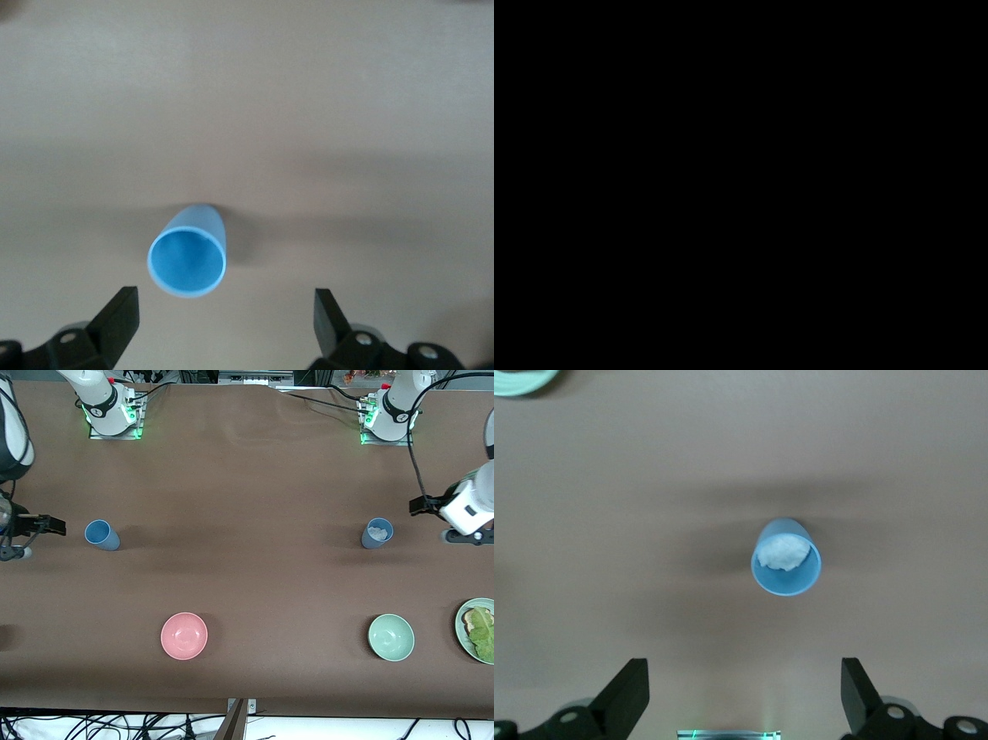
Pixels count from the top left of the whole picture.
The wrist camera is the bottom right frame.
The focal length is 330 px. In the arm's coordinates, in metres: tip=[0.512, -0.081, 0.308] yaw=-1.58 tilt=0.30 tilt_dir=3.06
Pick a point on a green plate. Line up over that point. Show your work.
Green plate: at (528, 373)
Going straight down, the gripper lands at: (763, 502)
Offset right in the picture ≈ -0.275 m
Offset up in the picture ≈ 0.164 m
Picture right, in the arm's axes = (cos(yaw), sin(yaw)) = (cos(-1.58), sin(-1.58)) = (-0.009, -1.000)
Picture up, in the arm's axes = (-sin(yaw), cos(yaw)) = (1.000, -0.009)
Move = offset right × picture right + offset up × picture up = -0.275 × (-0.009, -1.000) + 0.164 × (1.000, -0.009) = (0.166, 0.274) m
Target = tip + move = (0.512, -0.081) + (0.166, 0.274) = (0.678, 0.193) m
Distance to move = √(0.166² + 0.274²) = 0.320 m
Lined up to begin with (within 0.02 m)? 0.320 ≥ 0.02, so no
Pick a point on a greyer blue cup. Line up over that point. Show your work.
Greyer blue cup: at (785, 558)
Going straight down, the gripper lands at: (763, 502)
Offset right in the picture ≈ 0.030 m
Offset up in the picture ≈ -0.072 m
Picture right, in the arm's axes = (cos(yaw), sin(yaw)) = (cos(-1.58), sin(-1.58)) = (-0.009, -1.000)
Picture up, in the arm's axes = (-sin(yaw), cos(yaw)) = (1.000, -0.009)
Move = offset right × picture right + offset up × picture up = 0.030 × (-0.009, -1.000) + (-0.072) × (1.000, -0.009) = (-0.072, -0.029) m
Target = tip + move = (0.512, -0.081) + (-0.072, -0.029) = (0.440, -0.110) m
Distance to move = √((-0.072)² + (-0.029)²) = 0.078 m
Lined up to begin with (within 0.02 m)? 0.078 ≥ 0.02, so no
